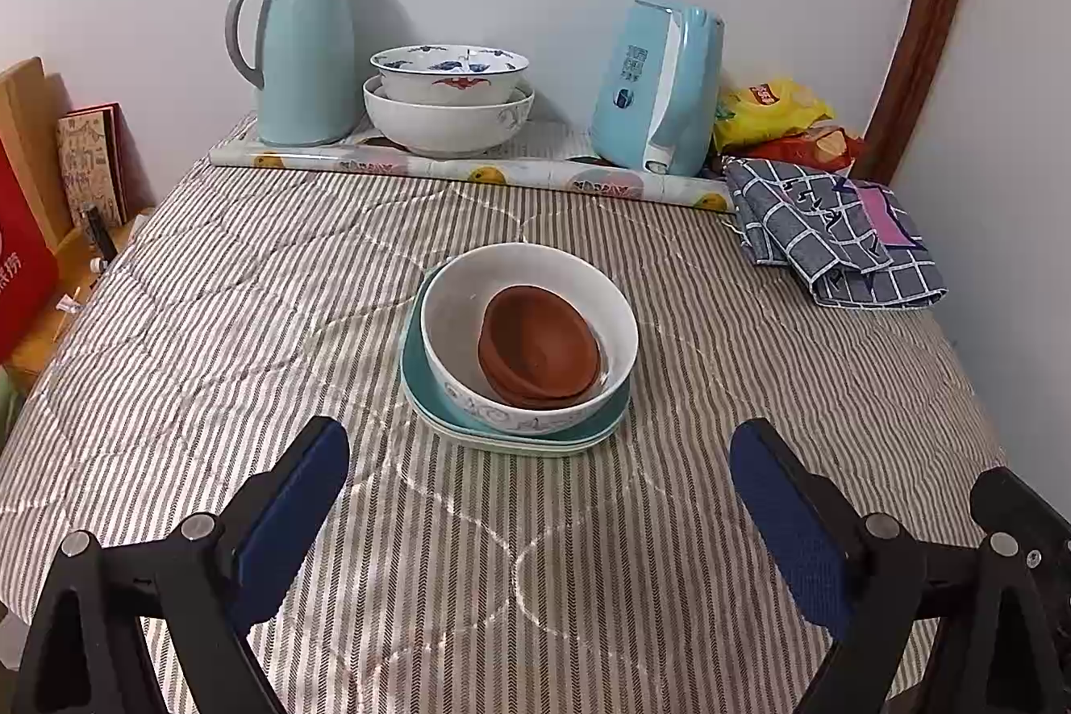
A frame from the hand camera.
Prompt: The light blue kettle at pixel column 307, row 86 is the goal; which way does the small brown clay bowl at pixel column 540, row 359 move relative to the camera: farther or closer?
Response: Farther.

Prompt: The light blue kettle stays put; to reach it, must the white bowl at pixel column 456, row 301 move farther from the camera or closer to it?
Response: Farther.

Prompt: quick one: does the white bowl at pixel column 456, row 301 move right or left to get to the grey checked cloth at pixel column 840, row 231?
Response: Right.

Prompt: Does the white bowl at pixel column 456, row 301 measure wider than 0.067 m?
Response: Yes.

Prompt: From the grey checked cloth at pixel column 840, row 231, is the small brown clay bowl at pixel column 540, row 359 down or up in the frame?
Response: Down.

